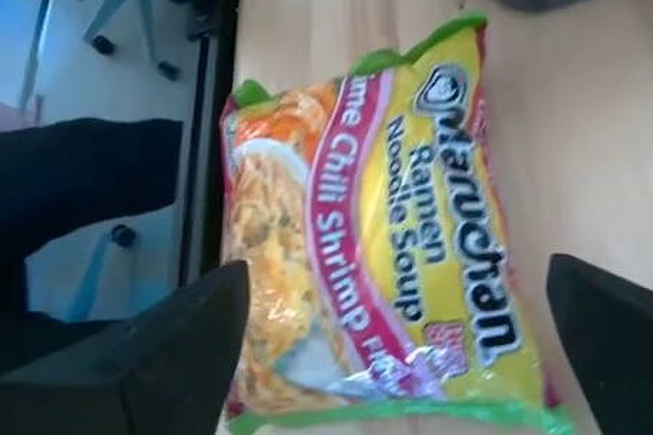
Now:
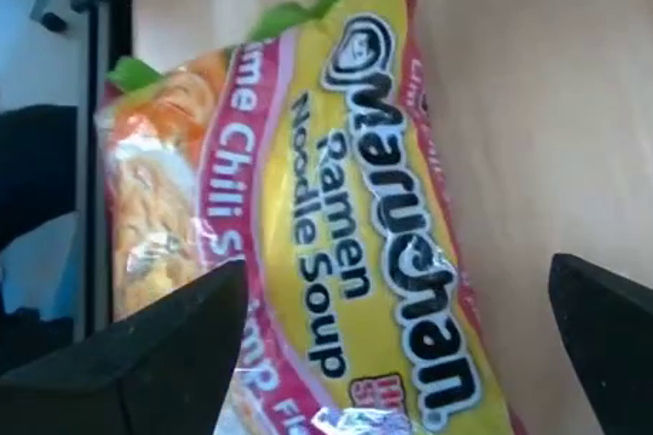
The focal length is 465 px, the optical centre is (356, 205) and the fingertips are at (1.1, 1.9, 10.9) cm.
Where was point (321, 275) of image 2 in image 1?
[408, 246]
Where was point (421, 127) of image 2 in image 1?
[484, 148]
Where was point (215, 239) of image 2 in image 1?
[321, 218]
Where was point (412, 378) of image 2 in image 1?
[471, 325]
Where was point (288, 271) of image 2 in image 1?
[381, 242]
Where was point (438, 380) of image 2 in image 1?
[490, 327]
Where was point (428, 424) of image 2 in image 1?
[480, 360]
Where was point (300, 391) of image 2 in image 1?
[384, 330]
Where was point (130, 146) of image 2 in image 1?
[254, 145]
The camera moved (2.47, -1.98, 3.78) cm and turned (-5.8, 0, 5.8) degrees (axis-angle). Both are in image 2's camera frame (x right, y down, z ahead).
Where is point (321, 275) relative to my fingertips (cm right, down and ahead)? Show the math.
In image 1: (408, 246)
Lens distortion: small
Corrected for the turn = (408, 246) rotated by (5.8, 0, -5.8) degrees = (409, 193)
Parallax in x = 409 - 321 = 88 px
Pixels from centre = 409 - 356 = 53 px
Depth = (focal length * move right - pixels from centre * move ahead) / parallax = (465 * 2.47 - 53 * 3.78) / 88 = (1148.55 - 200.34) / 88 = 948.21 / 88 = 10.8 cm
Right of the camera = (x - centre x) * depth / focal length = (321 - 356) * 10.8 / 465 = -0.8 cm
Down from the camera = (y - centre y) * depth / focal length = (275 - 205) * 10.8 / 465 = 1.6 cm
From the fingertips = (right, down, depth) - fingertips = (-0.8, 1.6, 10.8) - (1.1, 1.9, 10.9) = (-1.9, -0.3, -0.1) cm
Between the fingers? yes
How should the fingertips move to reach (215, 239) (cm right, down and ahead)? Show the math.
In image 1: (321, 218)
Lens distortion: small
Corrected for the turn = (321, 218) rotated by (5.8, 0, -5.8) degrees = (320, 174)
Parallax in x = 320 - 215 = 105 px
Pixels from centre = 320 - 356 = -36 px
Depth = (focal length * move right - pixels from centre * move ahead) / parallax = (465 * 2.47 - (-36) * 3.78) / 105 = (1148.55 - (-136.08)) / 105 = 1284.63 / 105 = 12.2 cm
Right of the camera = (x - centre x) * depth / focal length = (215 - 356) * 12.2 / 465 = -3.7 cm
Down from the camera = (y - centre y) * depth / focal length = (239 - 205) * 12.2 / 465 = 0.9 cm
From the fingertips = (right, down, depth) - fingertips = (-3.7, 0.9, 12.2) - (1.1, 1.9, 10.9) = (-4.8, -1.0, 1.3) cm
Between the fingers? no
